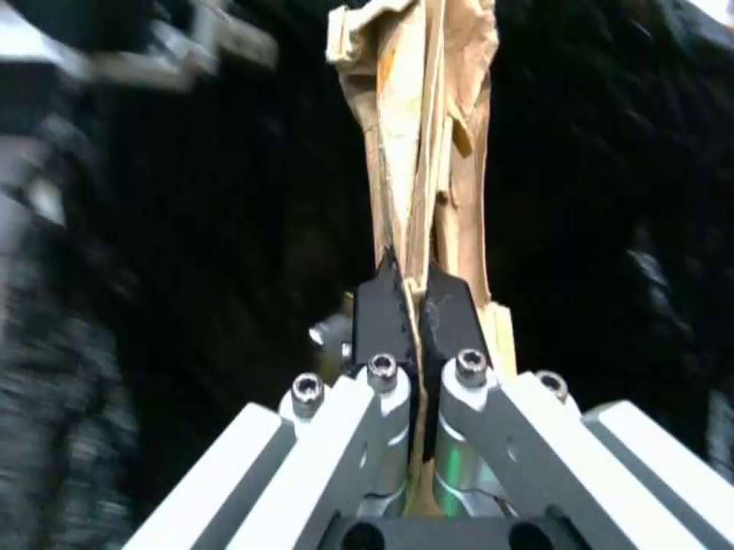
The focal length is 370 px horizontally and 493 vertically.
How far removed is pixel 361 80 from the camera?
0.518 ft

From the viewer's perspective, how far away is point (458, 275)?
0.14 m

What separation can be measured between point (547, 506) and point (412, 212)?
74 millimetres

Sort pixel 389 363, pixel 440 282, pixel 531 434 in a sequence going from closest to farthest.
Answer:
1. pixel 531 434
2. pixel 389 363
3. pixel 440 282

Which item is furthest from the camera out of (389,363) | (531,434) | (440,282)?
(440,282)

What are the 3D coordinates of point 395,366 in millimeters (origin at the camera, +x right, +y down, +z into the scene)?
(6, 16, 88)

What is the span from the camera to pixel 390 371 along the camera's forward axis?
0.285 feet

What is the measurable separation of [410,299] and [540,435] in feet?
0.17

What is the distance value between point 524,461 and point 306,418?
45 millimetres

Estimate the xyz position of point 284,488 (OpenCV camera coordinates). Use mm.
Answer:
(-14, 26, 60)

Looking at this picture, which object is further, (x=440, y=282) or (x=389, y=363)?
(x=440, y=282)

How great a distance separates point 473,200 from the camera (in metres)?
0.15

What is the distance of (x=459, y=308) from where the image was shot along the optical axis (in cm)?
10.7

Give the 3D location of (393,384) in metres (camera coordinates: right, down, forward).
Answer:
(0.006, 0.019, 0.087)

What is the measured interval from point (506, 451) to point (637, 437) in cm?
2.3

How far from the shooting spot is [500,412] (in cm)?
7.5

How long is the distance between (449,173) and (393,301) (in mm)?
48

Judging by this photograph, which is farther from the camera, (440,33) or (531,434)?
(440,33)

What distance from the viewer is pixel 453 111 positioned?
5.40 inches

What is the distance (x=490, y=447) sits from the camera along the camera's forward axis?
79 mm

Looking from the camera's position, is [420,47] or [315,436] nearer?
[315,436]

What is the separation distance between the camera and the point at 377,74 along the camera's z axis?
15.4 cm

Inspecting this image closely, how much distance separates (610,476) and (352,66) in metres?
0.14
